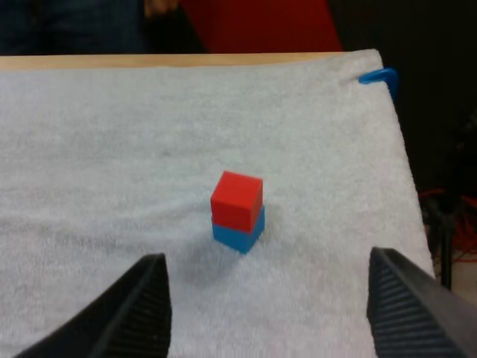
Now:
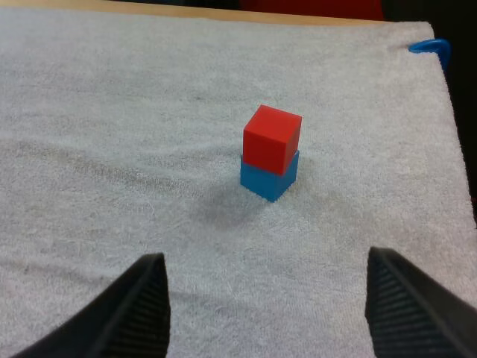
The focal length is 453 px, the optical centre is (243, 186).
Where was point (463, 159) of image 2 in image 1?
[416, 190]
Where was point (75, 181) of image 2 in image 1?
[58, 255]
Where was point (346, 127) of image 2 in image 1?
[307, 169]
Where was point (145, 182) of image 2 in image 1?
[124, 248]
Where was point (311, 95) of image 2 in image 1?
[271, 139]
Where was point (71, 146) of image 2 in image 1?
[49, 218]
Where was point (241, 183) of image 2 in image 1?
[214, 239]
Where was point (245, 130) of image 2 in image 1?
[212, 199]
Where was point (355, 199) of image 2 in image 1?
[321, 242]
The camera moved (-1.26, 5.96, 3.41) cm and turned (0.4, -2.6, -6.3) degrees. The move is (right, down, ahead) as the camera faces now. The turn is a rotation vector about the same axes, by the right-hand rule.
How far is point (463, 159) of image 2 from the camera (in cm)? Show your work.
Match in image 1: (416, 190)
Lens distortion: small
With the camera's turn undone = (416, 190) rotated by (-0.4, 2.6, 6.3) degrees = (438, 214)
Disparity in y = 214 - 159 = 55 px
Pixels from centre = 214 - 186 = 28 px
Depth = (focal length * move down - pixels from centre * move ahead) / disparity = (453 * 5.96 - 28 * 3.41) / 55 = (2699.88 - 95.48) / 55 = 2604.4 / 55 = 47.4 cm
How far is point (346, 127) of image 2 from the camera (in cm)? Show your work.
Match in image 1: (307, 169)
Lens distortion: small
With the camera's turn undone = (307, 169) rotated by (-0.4, 2.6, 6.3) degrees = (329, 180)
Disparity in y = 180 - 127 = 53 px
Pixels from centre = 180 - 186 = -6 px
Depth = (focal length * move down - pixels from centre * move ahead) / disparity = (453 * 5.96 - (-6) * 3.41) / 53 = (2699.88 - (-20.46)) / 53 = 2720.34 / 53 = 51.3 cm
